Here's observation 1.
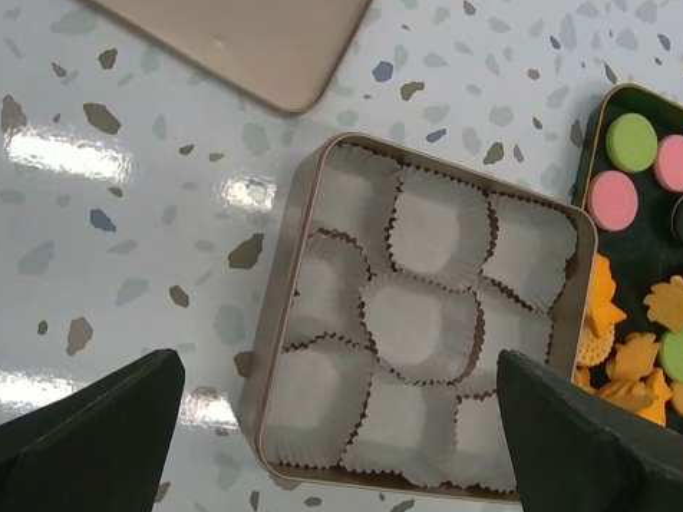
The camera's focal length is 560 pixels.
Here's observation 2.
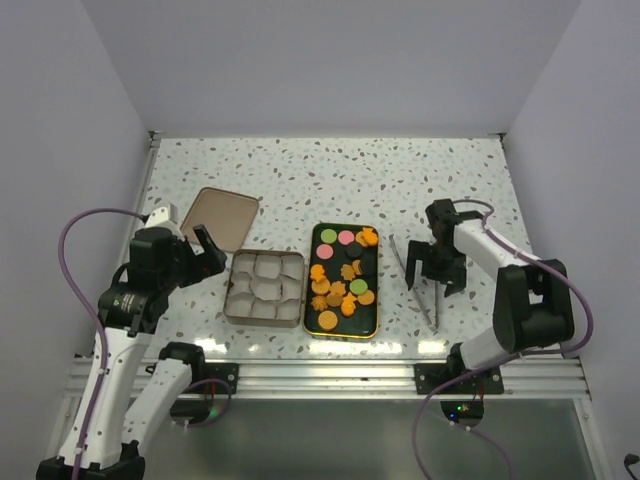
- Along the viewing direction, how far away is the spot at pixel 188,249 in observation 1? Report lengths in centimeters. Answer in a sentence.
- I'd say 32.2 centimetres.
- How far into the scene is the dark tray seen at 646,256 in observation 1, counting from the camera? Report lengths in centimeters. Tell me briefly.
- Close to 42.0 centimetres.
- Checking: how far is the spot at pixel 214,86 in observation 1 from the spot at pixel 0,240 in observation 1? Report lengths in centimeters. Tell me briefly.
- Around 14.0 centimetres.
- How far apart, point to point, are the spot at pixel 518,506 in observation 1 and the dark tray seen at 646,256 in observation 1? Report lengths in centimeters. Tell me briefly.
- Roughly 21.1 centimetres.
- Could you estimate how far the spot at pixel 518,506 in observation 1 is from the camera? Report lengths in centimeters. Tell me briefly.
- 38.4 centimetres or so.
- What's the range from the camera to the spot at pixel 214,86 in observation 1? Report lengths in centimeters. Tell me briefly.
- Around 32.9 centimetres.
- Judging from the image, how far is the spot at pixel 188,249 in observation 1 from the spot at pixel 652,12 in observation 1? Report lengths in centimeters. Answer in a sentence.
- The distance is about 39.9 centimetres.
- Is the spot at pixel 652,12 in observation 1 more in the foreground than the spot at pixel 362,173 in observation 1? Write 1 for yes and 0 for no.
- 0
